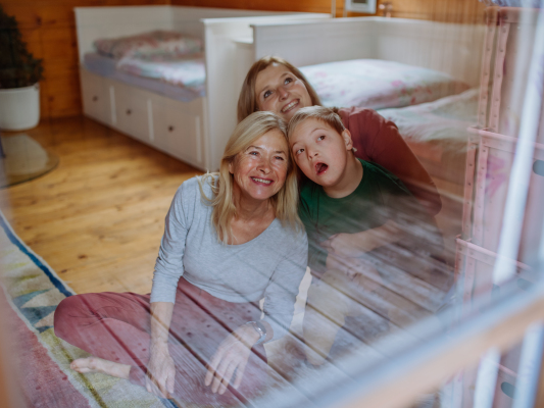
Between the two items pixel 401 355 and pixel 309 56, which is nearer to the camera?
pixel 401 355

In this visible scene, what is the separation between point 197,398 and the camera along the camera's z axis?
0.68 m

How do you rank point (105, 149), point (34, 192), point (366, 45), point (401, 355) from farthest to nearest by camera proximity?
point (105, 149) > point (34, 192) > point (366, 45) > point (401, 355)

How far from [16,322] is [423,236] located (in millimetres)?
640

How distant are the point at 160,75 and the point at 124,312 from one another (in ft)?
2.69

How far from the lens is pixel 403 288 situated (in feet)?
2.51

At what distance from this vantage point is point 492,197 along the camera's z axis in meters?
0.69

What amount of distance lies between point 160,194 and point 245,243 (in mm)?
633

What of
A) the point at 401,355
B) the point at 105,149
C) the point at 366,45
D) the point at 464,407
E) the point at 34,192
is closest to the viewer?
the point at 401,355

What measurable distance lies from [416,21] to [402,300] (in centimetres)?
46

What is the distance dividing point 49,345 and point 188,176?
1.17 ft

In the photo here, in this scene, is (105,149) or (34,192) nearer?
(34,192)

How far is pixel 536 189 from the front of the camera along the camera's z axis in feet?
1.92

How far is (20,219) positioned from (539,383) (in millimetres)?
652

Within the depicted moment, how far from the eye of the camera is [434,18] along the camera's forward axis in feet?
2.51

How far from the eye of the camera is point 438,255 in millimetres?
781

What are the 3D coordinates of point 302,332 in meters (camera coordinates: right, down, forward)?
(0.05, 0.20, 0.73)

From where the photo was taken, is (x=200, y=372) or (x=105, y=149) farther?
(x=105, y=149)

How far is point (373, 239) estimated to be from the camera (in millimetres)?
784

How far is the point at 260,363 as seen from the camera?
698 millimetres

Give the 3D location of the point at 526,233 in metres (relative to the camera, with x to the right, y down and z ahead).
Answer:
(0.31, 0.04, 0.58)

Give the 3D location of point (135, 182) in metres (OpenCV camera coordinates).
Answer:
(-0.43, -0.07, 1.52)

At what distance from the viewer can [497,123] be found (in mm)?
661
